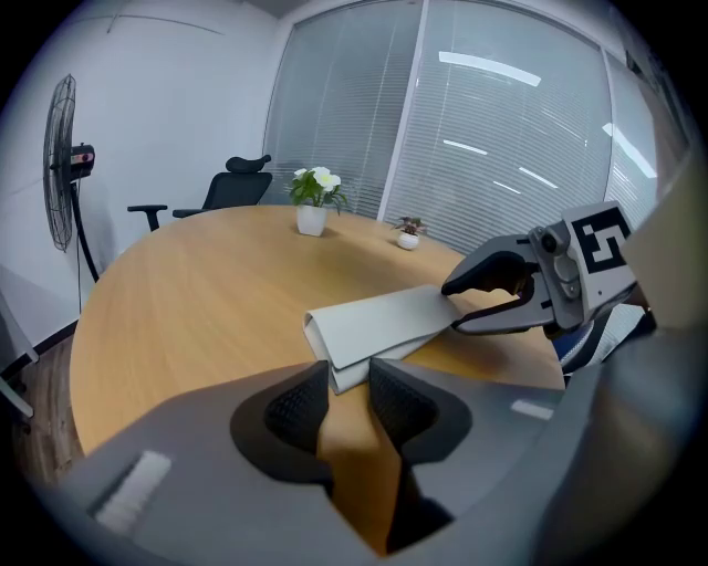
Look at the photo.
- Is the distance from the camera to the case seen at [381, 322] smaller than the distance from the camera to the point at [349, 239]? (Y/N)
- Y.
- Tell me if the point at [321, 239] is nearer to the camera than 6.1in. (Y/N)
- N.
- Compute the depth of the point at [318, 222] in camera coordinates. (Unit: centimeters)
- 35.8cm.
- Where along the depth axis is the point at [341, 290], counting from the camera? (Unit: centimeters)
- Roughly 21.0cm from the viewpoint.
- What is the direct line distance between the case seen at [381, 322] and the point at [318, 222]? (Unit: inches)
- Somewhere around 11.6in.
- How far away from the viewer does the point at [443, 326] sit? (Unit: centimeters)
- The point at [443, 326] sits about 15.1cm away.
